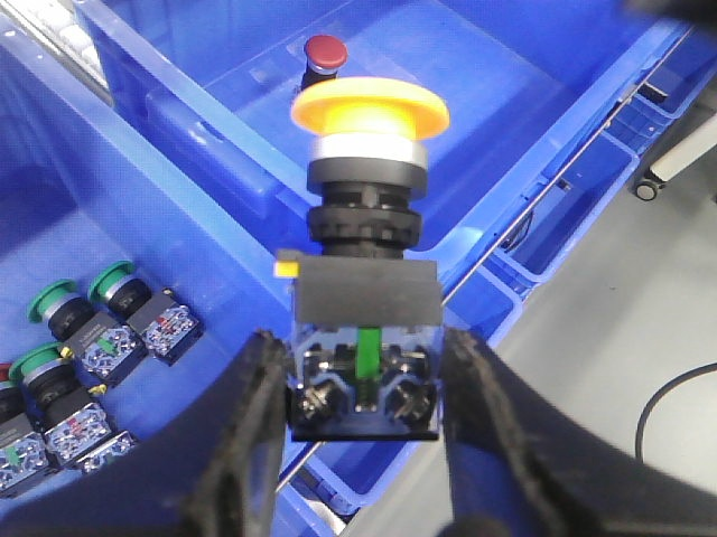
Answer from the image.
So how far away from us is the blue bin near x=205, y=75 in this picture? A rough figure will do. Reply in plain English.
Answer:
Along the camera's viewing axis, the blue bin near x=205, y=75 is 50cm out.
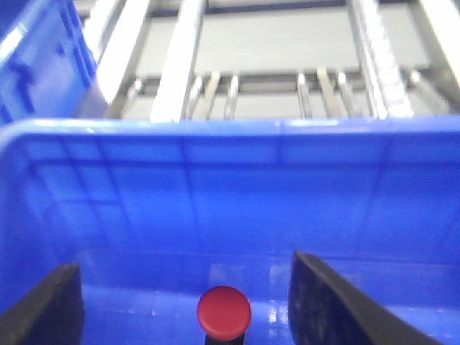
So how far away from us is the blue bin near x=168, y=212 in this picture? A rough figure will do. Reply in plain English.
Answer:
Along the camera's viewing axis, the blue bin near x=168, y=212 is 37cm out.
